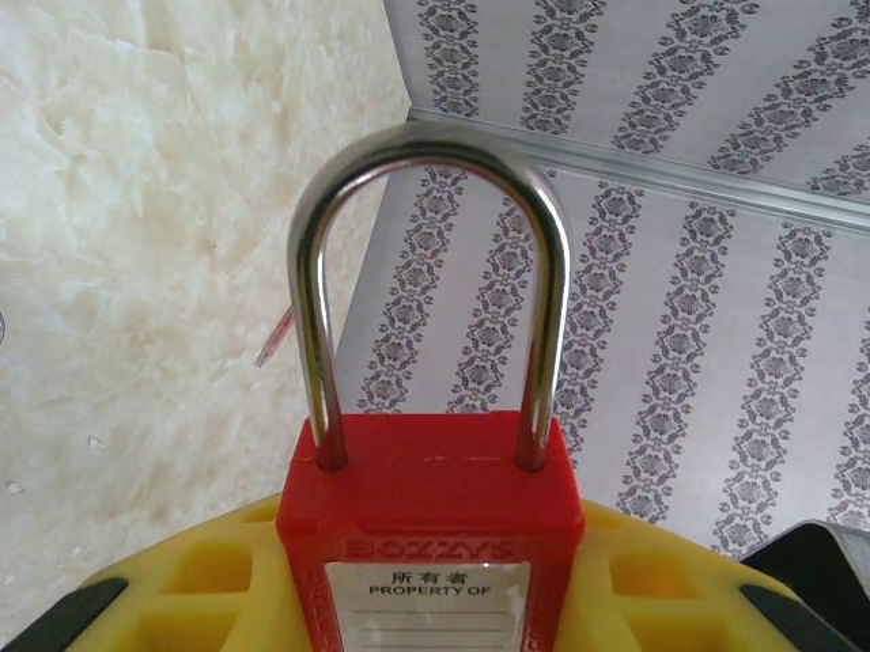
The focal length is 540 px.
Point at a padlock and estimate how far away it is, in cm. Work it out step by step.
Position in the image: (430, 537)
Edge pixels: (306, 387), (553, 387)
Apparent size = 553 - 306 = 247 px
Actual size ≈ 3.3 cm
Distance from the camera = focal length * actual size / apparent size = 540 * 3.3 / 247 = 7.2 cm
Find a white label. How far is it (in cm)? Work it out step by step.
Position in the image: (397, 607)
Edge pixels: (336, 607), (525, 607)
Apparent size = 525 - 336 = 189 px
Actual size ≈ 2.6 cm
Distance from the camera = focal length * actual size / apparent size = 540 * 2.6 / 189 = 7.4 cm
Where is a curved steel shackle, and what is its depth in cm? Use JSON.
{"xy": [415, 143], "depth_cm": 5.5}
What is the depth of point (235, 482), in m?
0.54
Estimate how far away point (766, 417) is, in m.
0.74
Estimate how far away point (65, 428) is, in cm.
29.8
